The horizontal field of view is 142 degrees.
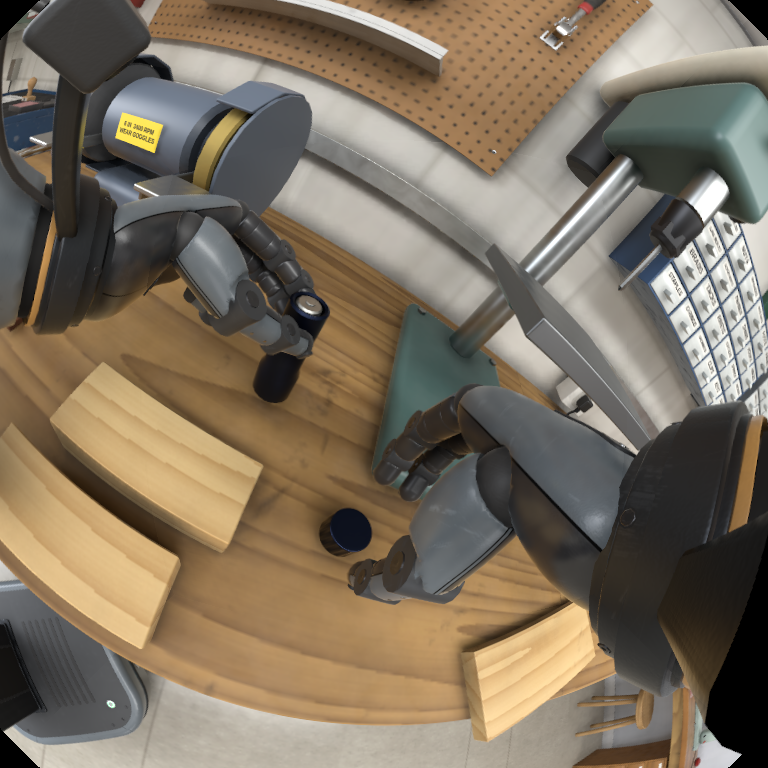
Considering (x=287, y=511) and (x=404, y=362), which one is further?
(x=404, y=362)

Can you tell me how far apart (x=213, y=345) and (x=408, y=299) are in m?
0.40

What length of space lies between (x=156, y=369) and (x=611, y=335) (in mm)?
838

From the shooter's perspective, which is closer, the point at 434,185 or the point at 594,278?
the point at 434,185

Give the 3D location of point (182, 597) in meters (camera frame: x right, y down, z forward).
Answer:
(-0.124, 0.132, 0.131)

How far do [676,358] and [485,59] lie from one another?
0.79 meters

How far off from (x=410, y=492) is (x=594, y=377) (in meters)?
0.15

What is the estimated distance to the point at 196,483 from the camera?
0.15 metres

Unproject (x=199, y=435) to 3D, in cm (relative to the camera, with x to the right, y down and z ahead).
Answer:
(-11.8, 3.3, 17.2)

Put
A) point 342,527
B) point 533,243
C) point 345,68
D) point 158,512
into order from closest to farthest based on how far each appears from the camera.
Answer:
point 158,512
point 342,527
point 345,68
point 533,243

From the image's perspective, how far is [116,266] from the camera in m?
0.08

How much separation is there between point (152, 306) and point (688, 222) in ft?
1.67

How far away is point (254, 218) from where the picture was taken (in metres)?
0.16

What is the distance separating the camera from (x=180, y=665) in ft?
0.33

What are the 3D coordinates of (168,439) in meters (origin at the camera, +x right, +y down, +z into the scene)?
(-0.133, 0.034, 0.157)

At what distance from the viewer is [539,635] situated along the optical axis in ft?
0.74

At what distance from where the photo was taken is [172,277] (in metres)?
0.15

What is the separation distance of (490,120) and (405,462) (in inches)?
21.71

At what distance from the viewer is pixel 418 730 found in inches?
25.34

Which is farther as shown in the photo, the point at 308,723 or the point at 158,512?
the point at 308,723

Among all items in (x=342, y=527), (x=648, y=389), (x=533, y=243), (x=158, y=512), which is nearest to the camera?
(x=158, y=512)

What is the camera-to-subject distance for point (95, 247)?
0.219 feet

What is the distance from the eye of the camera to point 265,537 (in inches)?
7.50
